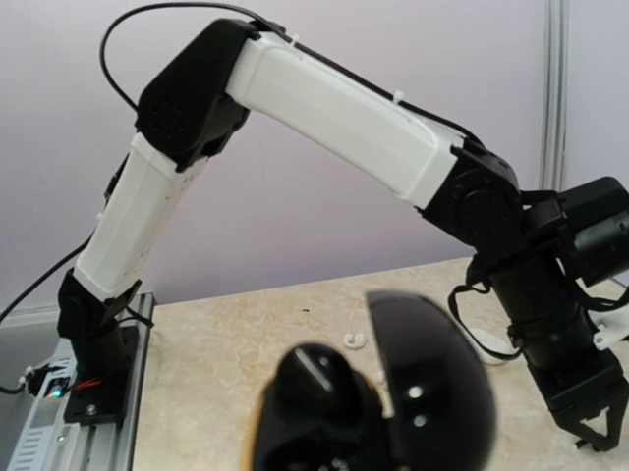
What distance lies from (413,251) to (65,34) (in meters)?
0.67

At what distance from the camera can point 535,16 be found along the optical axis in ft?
2.59

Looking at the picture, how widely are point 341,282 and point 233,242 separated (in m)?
0.19

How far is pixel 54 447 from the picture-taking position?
0.47 meters

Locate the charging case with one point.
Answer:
(334,413)

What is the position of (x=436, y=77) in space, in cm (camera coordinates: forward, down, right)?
(79.0, -26.1, 20.9)

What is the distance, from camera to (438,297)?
2.373ft

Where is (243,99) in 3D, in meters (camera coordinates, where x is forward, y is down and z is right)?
(0.368, -0.102, -0.050)

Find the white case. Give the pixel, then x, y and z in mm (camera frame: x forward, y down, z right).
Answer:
[488, 343], at (600, 136, 225)

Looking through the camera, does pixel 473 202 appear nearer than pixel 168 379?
Yes

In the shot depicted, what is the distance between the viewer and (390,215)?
0.86 meters

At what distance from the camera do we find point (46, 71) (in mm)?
655

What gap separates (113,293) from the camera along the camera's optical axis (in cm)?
50.5

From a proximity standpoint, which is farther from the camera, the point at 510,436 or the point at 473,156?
the point at 510,436

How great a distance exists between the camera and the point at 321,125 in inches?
14.23

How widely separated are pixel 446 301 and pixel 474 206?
40.1 centimetres

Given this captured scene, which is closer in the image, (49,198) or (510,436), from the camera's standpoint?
(510,436)

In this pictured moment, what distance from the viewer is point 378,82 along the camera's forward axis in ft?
2.53

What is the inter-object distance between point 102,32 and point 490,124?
0.65m
